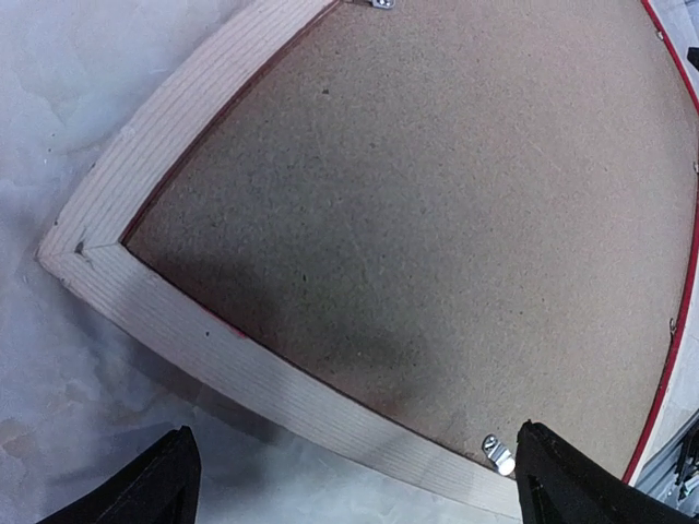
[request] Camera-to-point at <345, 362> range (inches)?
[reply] 4.4 inches.
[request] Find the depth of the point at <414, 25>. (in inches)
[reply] 4.8 inches.
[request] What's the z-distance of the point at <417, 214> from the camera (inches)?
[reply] 4.7 inches.
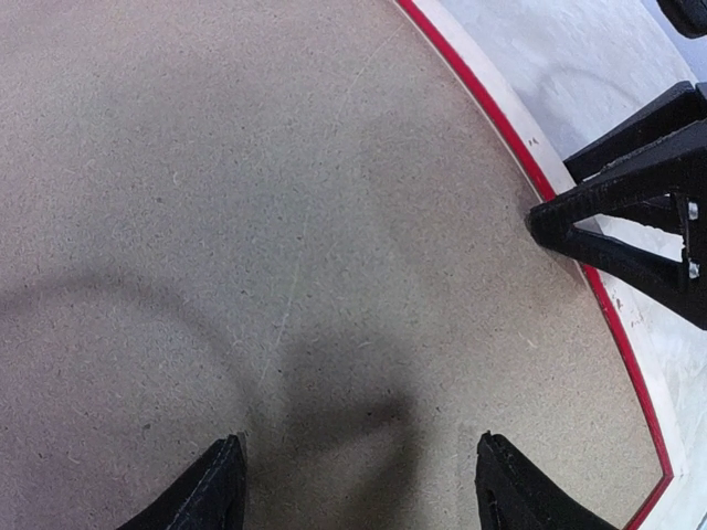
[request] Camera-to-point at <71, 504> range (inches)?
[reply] 3.1 inches.
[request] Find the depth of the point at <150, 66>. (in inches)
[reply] 4.6 inches.
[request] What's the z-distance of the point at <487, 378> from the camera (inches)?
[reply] 4.8 inches.
